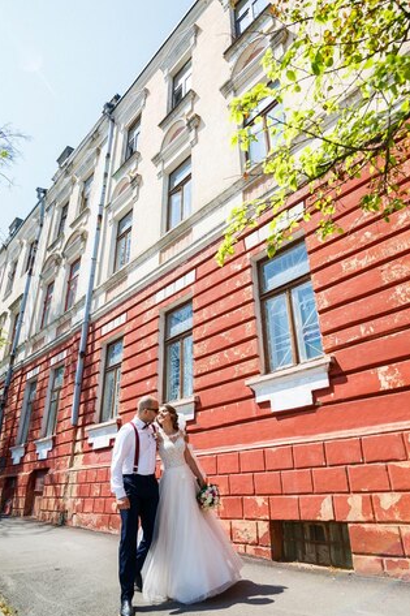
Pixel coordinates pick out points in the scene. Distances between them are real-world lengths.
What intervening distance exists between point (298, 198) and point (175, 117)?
6521 millimetres

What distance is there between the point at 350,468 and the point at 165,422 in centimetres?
230

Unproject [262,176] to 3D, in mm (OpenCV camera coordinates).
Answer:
(1106, -2499, 7387)

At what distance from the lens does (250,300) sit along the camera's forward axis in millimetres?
6719

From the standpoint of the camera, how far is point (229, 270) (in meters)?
7.32

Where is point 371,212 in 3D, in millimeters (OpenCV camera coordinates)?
(2304, -1305, 5250)

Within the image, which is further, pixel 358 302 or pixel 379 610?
pixel 358 302

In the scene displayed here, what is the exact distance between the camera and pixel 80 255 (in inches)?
569

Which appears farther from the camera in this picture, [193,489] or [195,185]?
[195,185]

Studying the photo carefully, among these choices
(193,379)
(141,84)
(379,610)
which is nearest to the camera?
(379,610)

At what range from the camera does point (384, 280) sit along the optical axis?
192 inches

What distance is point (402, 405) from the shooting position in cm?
428

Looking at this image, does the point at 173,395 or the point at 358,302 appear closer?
the point at 358,302

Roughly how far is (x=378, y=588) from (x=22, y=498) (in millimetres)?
11910

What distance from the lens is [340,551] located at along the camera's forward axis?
15.2 ft

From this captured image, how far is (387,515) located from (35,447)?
11322 mm

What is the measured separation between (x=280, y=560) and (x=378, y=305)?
367 centimetres

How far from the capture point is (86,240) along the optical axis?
13944 millimetres

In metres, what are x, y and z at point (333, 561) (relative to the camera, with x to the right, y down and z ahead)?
(1.62, 3.19, 4.64)

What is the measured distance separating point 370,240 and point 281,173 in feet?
6.46

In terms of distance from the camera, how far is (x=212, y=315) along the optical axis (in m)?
7.35

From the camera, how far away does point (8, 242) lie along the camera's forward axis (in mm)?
22556

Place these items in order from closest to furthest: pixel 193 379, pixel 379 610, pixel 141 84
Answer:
pixel 379 610
pixel 193 379
pixel 141 84
